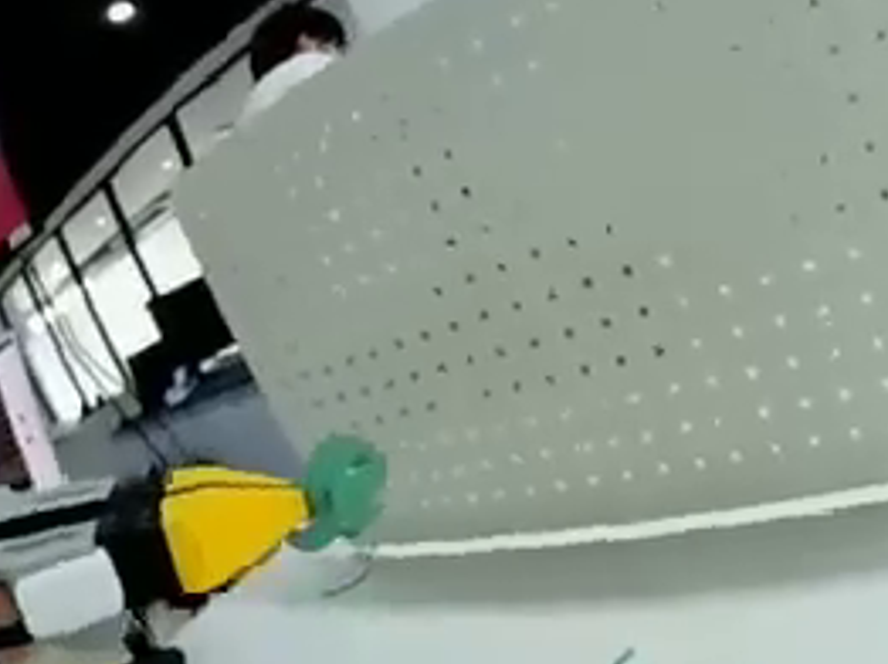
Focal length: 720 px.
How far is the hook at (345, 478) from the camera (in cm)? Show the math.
Physical size ~ 3.6 cm
Edges: (339, 540), (350, 436)
Apparent size = sqrt((350 - 339)**2 + (540 - 436)**2) = 105 px
Distance = focal length * physical size / apparent size = 720 * 3.6 / 105 = 24.7 cm
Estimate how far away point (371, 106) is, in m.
0.43
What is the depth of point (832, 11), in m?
0.28
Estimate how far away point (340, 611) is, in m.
0.56
